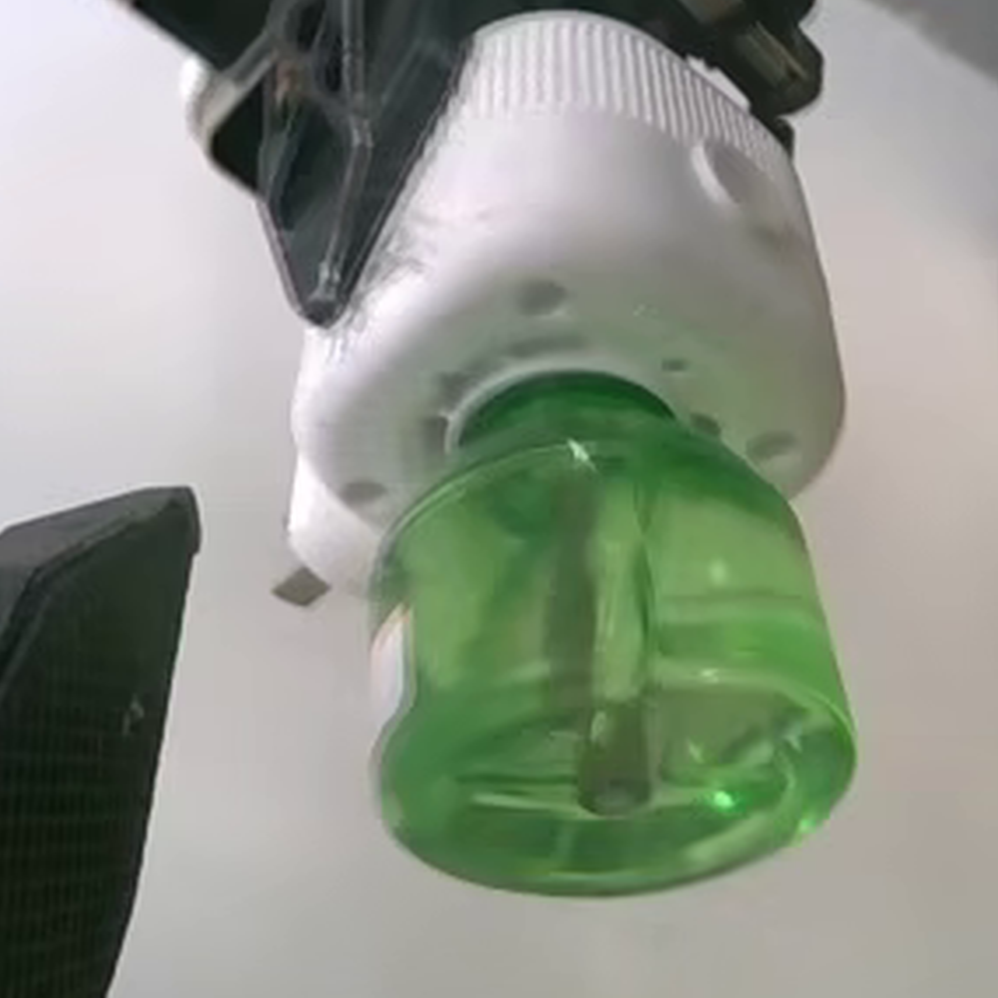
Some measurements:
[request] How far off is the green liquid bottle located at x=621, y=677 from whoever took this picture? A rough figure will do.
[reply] 0.11m
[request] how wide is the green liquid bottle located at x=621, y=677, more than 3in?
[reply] no
